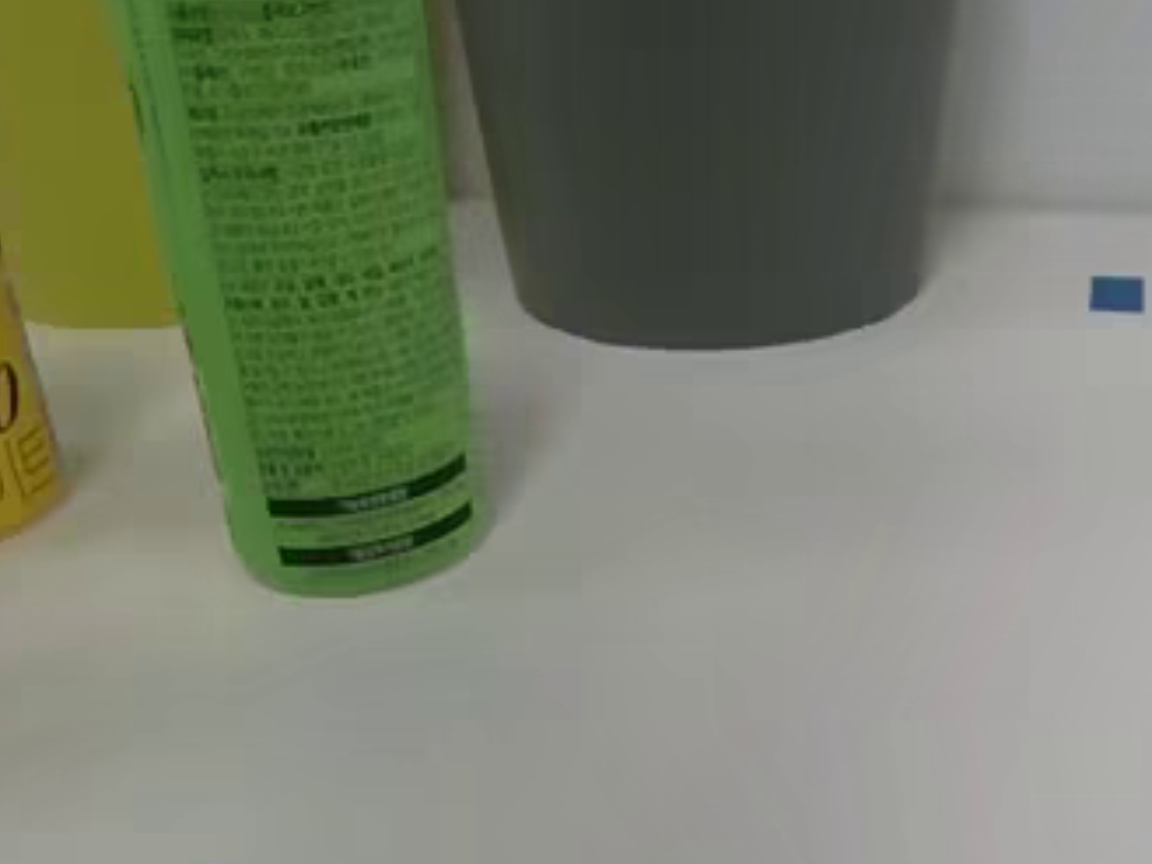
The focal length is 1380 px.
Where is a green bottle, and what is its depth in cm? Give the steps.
Position in the image: (285, 110)
Opposite edges: (135, 114), (431, 55)
Apparent size = √((431 - 135)² + (114 - 55)²) = 302 px
Real size ≈ 6.2 cm
Depth = focal length × real size / apparent size = 1380 × 6.2 / 302 = 28.3 cm
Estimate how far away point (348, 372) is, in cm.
30.4
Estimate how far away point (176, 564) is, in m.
0.346
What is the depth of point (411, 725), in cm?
28.5
